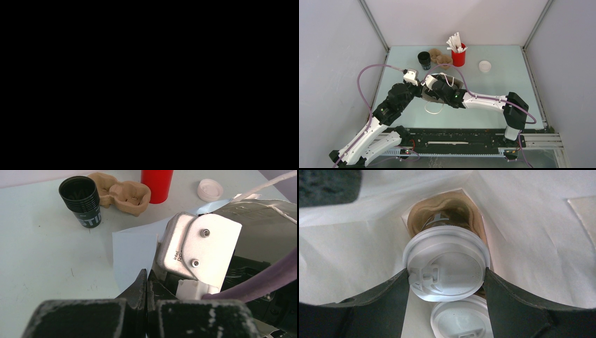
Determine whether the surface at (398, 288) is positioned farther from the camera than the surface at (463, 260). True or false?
false

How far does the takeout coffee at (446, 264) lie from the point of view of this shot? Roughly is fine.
roughly 14 cm

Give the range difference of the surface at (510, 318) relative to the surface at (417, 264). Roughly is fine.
roughly -5 cm

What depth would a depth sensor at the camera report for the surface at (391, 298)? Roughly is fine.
roughly 9 cm

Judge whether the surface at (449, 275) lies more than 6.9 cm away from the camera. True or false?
true

